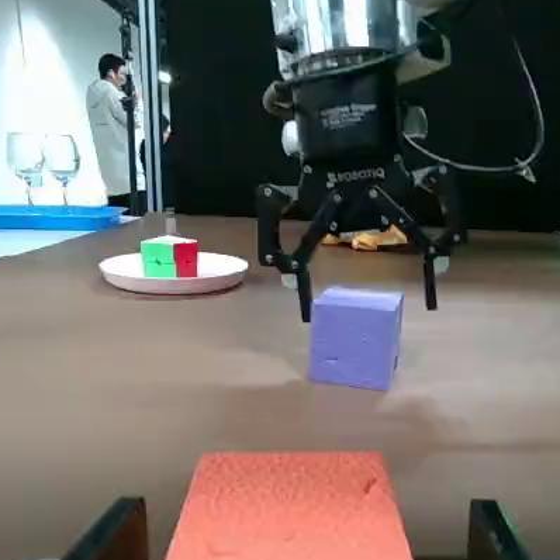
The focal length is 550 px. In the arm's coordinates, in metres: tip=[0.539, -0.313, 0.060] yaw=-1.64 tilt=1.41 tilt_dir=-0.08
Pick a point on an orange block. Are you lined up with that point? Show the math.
Orange block: pixel (289, 549)
Where the gripper would land if it went straight down: (311, 506)
Error right in the image: about -0.005 m
Error up in the image: about -0.019 m
Image right, in the arm's axes = (cos(yaw), sin(yaw)) = (cos(-1.64), sin(-1.64)) = (-0.069, -0.998)
Image up, in the arm's axes = (-sin(yaw), cos(yaw)) = (0.998, -0.069)
Move = error right * image right + error up * image up = -0.005 * (-0.069, -0.998) + (-0.019) * (0.998, -0.069) = (-0.019, 0.006) m
Goal = tip + move = (0.539, -0.313) + (-0.019, 0.006) = (0.520, -0.307) m
Distance to move = sqrt((-0.019)^2 + 0.006^2) = 0.01992 m
Lined up (within 0.02 m)? 0.01992 < 0.02, so yes
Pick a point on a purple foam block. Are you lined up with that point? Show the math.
Purple foam block: pixel (355, 338)
Where the gripper would land if it went straight down: (311, 506)
Error right in the image: about 0.017 m
Error up in the image: about 0.238 m
Image right, in the arm's axes = (cos(yaw), sin(yaw)) = (cos(-1.64), sin(-1.64)) = (-0.069, -0.998)
Image up, in the arm's axes = (-sin(yaw), cos(yaw)) = (0.998, -0.069)
Move = error right * image right + error up * image up = 0.017 * (-0.069, -0.998) + 0.238 * (0.998, -0.069) = (0.236, -0.033) m
Goal = tip + move = (0.539, -0.313) + (0.236, -0.033) = (0.775, -0.346) m
Distance to move = sqrt(0.236^2 + (-0.033)^2) = 0.238 m
Lined up (within 0.02 m)? 0.238 >= 0.02, so no
